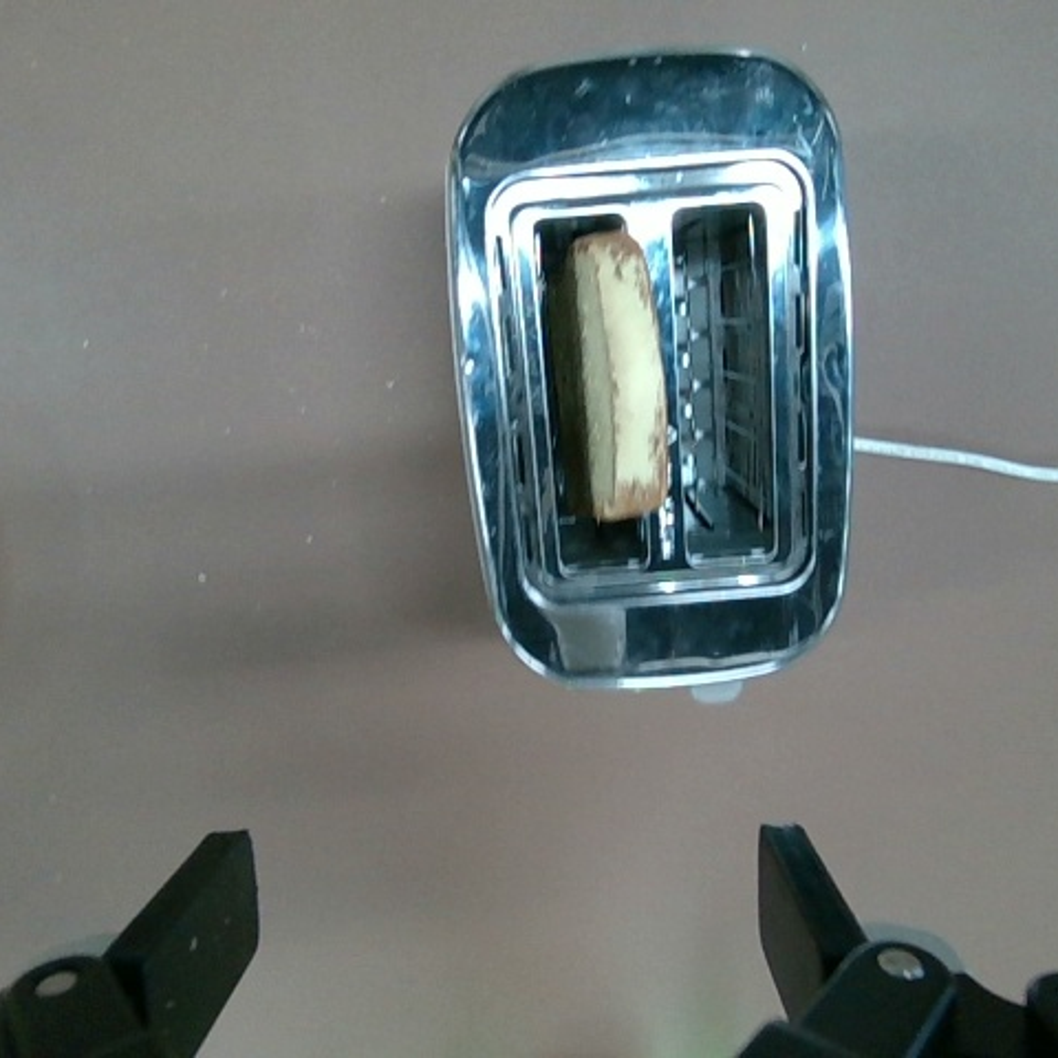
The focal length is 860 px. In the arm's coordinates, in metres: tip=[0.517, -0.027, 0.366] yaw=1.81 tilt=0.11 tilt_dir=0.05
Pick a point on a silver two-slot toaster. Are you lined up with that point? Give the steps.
Silver two-slot toaster: at (704, 155)
Going straight down, the gripper lands at: (543, 574)
Gap right in the image ≈ 0.062 m
Gap up in the image ≈ 0.160 m
Image right, in the arm's axes = (cos(yaw), sin(yaw)) = (cos(1.81), sin(1.81)) = (-0.237, 0.972)
Image up, in the arm's axes = (-sin(yaw), cos(yaw)) = (-0.972, -0.237)
Move = gap right × image right + gap up × image up = 0.062 × (-0.237, 0.972) + 0.160 × (-0.972, -0.237) = (-0.170, 0.022) m
New position = tip + move = (0.517, -0.027) + (-0.170, 0.022) = (0.347, -0.005) m
Length of the move = √((-0.170)² + 0.022²) = 0.171 m
Lined up (within 0.02 m)? 0.171 ≥ 0.02, so no
